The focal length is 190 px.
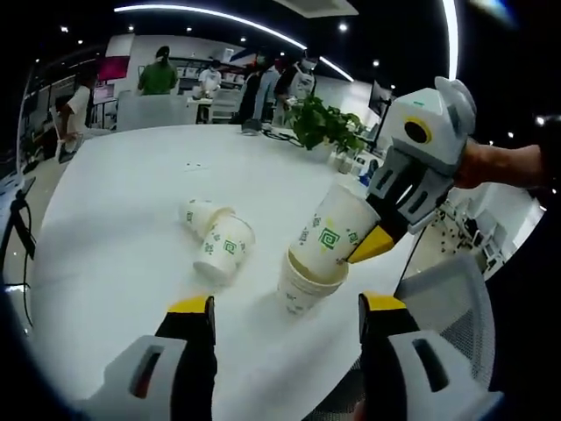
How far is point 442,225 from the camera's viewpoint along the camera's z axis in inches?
128.18

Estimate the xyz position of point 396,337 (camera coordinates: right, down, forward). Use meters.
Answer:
(0.046, 0.052, 0.053)

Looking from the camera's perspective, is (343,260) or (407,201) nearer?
(407,201)

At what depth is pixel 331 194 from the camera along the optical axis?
18.3 cm

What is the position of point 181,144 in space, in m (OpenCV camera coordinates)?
(-0.419, -0.268, 0.630)

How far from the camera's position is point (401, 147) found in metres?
0.156

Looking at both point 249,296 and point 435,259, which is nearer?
point 249,296

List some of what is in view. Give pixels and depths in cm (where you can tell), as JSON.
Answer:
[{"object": "held cup", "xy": [331, 231], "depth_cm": 17.1}, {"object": "standing cup", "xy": [301, 288], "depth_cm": 18.1}, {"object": "table", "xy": [113, 202]}]

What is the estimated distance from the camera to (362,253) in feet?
0.527

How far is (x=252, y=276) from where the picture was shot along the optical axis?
10.59 inches

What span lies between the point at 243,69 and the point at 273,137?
480.7cm

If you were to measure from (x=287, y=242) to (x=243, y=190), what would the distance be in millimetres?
192

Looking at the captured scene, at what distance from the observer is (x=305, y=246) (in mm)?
185

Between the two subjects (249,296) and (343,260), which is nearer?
(343,260)

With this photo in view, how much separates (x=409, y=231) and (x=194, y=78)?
511.5 centimetres

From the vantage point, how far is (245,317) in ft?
0.693

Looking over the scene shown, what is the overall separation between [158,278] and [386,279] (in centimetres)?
42.1

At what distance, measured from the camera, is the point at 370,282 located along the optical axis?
0.318 meters
